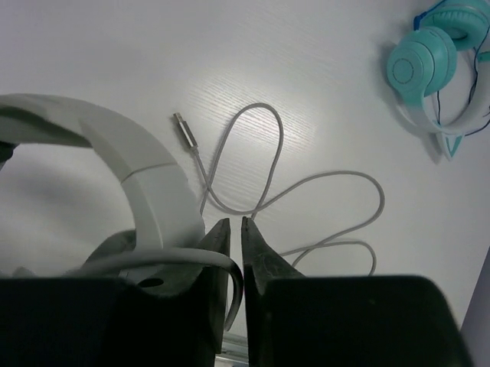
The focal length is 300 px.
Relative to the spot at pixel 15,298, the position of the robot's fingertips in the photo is higher.
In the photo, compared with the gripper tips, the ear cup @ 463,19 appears higher.
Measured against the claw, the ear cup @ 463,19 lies right.
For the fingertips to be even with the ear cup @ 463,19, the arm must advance 33.7 centimeters.
